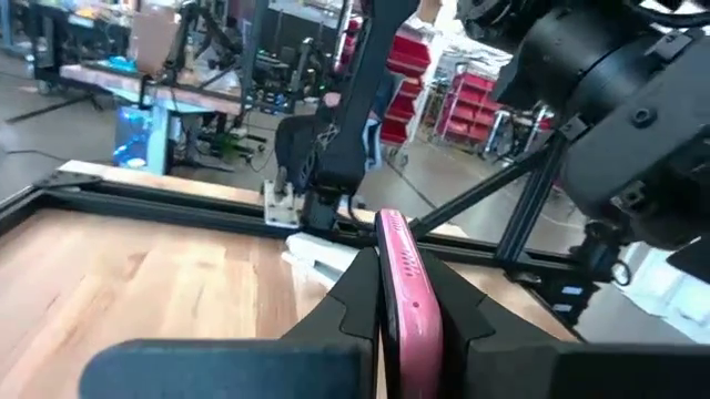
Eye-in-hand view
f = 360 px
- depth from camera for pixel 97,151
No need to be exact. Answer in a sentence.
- I'd estimate 2.5 m.
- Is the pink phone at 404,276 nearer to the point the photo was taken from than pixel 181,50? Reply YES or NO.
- YES
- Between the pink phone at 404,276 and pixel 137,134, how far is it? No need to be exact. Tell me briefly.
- Looks like 2.4 m.
